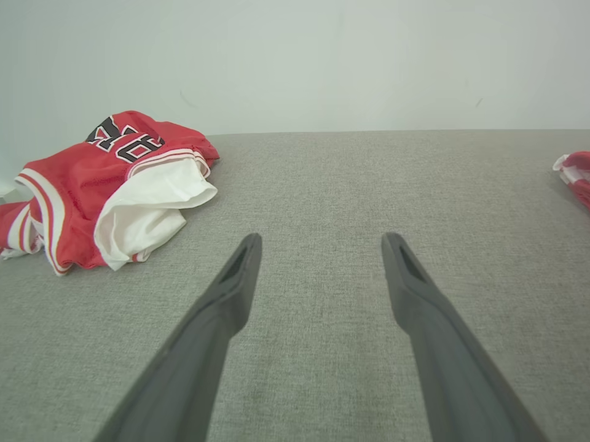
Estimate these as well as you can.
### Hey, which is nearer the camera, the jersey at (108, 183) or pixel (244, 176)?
The jersey at (108, 183)

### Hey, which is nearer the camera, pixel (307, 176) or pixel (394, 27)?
Pixel (307, 176)

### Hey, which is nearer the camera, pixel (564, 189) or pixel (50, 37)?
Pixel (564, 189)

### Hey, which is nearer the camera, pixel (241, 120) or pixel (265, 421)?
Pixel (265, 421)

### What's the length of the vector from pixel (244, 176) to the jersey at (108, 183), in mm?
128 mm

